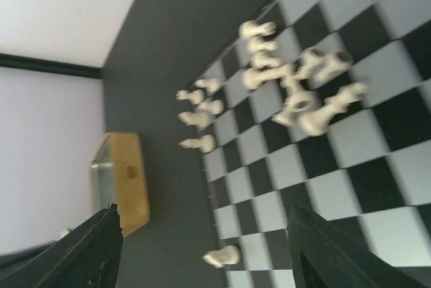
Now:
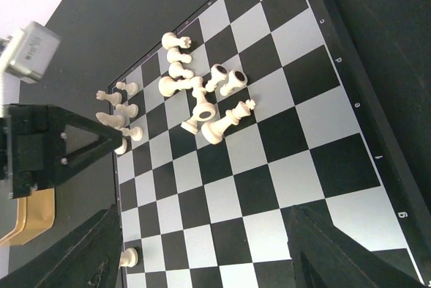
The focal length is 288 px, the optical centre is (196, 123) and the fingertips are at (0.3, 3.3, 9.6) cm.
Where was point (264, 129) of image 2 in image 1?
[380, 114]
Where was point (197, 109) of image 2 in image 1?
[290, 99]
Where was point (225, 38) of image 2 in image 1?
[315, 17]
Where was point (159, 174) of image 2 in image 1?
[254, 169]
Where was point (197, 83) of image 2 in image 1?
[288, 71]
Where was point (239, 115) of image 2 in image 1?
[347, 101]
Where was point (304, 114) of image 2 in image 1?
out of view
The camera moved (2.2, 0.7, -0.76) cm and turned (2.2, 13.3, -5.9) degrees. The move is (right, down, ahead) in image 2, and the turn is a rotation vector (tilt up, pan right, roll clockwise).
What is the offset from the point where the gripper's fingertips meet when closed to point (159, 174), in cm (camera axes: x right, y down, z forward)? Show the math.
Match in image 1: (254, 169)
Lens distortion: small
With the camera's turn undone = (254, 169) rotated by (-2.2, -13.3, 5.9) degrees = (181, 182)
Parallax in x = 181 - 159 = 22 px
Pixels from centre = 181 - 196 = -15 px
Depth = (focal length · move right - pixels from centre · move ahead) / parallax = (288 · 2.2 - (-15) · (-0.76)) / 22 = (633.6 - 11.4) / 22 = 622.2 / 22 = 28.3 cm
Right of the camera = (x - centre x) · depth / focal length = (159 - 196) · 28.3 / 288 = -3.6 cm
Down from the camera = (y - centre y) · depth / focal length = (174 - 123) · 28.3 / 288 = 5.0 cm
From the fingertips = (right, down, depth) - fingertips = (-3.6, 5.0, 28.3) - (0.3, 3.3, 9.6) = (-3.9, 1.7, 18.7) cm
Between the fingers? no
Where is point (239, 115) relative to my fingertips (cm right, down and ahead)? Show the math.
Match in image 1: (347, 101)
Lens distortion: small
With the camera's turn undone = (347, 101) rotated by (-2.2, -13.3, 5.9) degrees = (270, 125)
Parallax in x = 270 - 239 = 31 px
Pixels from centre = 270 - 196 = 74 px
Depth = (focal length · move right - pixels from centre · move ahead) / parallax = (288 · 2.2 - 74 · (-0.76)) / 31 = (633.6 - (-56.24)) / 31 = 689.84 / 31 = 22.3 cm
Right of the camera = (x - centre x) · depth / focal length = (239 - 196) · 22.3 / 288 = 3.3 cm
Down from the camera = (y - centre y) · depth / focal length = (115 - 123) · 22.3 / 288 = -0.6 cm
From the fingertips = (right, down, depth) - fingertips = (3.3, -0.6, 22.3) - (0.3, 3.3, 9.6) = (3.0, -3.9, 12.7) cm
Between the fingers? no
